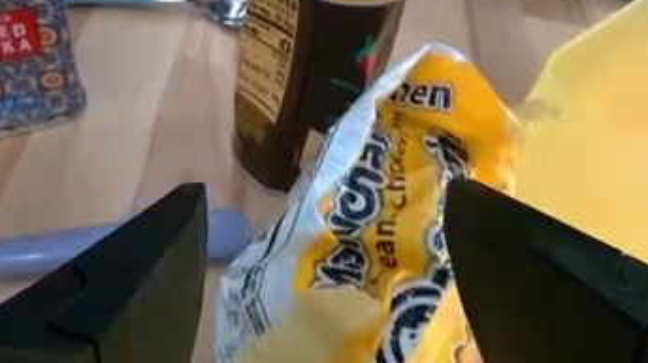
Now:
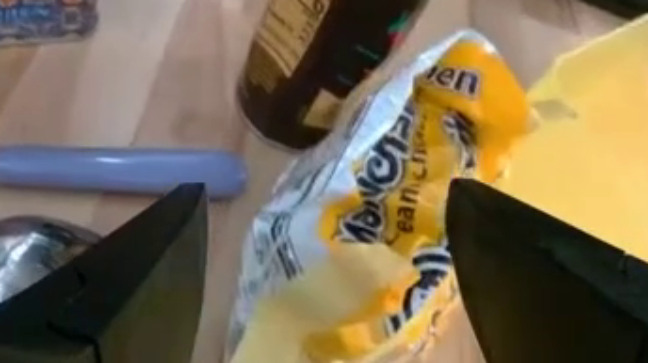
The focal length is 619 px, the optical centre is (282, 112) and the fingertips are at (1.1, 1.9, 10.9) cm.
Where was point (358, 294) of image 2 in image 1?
[328, 345]
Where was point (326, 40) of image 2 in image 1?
[302, 79]
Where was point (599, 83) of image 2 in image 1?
[607, 73]
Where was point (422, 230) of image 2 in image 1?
[406, 263]
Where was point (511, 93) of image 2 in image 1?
[486, 100]
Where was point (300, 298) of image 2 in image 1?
[273, 355]
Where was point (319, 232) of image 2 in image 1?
[294, 281]
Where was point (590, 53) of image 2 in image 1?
[587, 43]
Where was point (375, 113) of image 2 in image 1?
[339, 146]
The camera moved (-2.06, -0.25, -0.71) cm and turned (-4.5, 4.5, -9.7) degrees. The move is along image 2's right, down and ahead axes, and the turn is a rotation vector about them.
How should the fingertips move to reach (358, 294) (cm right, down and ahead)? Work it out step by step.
Same point in image 1: (328, 345)
Lens distortion: small
With the camera's turn undone = (328, 345) rotated by (4.5, -4.5, 9.7) degrees = (244, 291)
Parallax in x = 244 - 358 = -114 px
Pixels from centre = 244 - 282 = -38 px
Depth = (focal length * move right - pixels from centre * move ahead) / parallax = (619 * (-2.06) - (-38) * (-0.71)) / (-114) = (-1275.14 - 26.98) / (-114) = -1302.12 / (-114) = 11.4 cm
Right of the camera = (x - centre x) * depth / focal length = (358 - 282) * 11.4 / 619 = 1.4 cm
Down from the camera = (y - centre y) * depth / focal length = (294 - 112) * 11.4 / 619 = 3.4 cm
Offset = (right, down, depth) - fingertips = (1.4, 3.4, 11.4) - (1.1, 1.9, 10.9) = (0.3, 1.5, 0.5) cm
Between the fingers? maybe
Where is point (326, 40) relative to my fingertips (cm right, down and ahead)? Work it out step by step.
Same point in image 1: (302, 79)
Lens distortion: small
With the camera's turn undone = (302, 79) rotated by (4.5, -4.5, 9.7) degrees = (263, 30)
Parallax in x = 263 - 326 = -63 px
Pixels from centre = 263 - 282 = -19 px
Depth = (focal length * move right - pixels from centre * move ahead) / parallax = (619 * (-2.06) - (-19) * (-0.71)) / (-63) = (-1275.14 - 13.49) / (-63) = -1288.63 / (-63) = 20.5 cm
Right of the camera = (x - centre x) * depth / focal length = (326 - 282) * 20.5 / 619 = 1.5 cm
Down from the camera = (y - centre y) * depth / focal length = (40 - 112) * 20.5 / 619 = -2.4 cm
Offset = (right, down, depth) - fingertips = (1.5, -2.4, 20.5) - (1.1, 1.9, 10.9) = (0.4, -4.3, 9.6) cm
Between the fingers? no
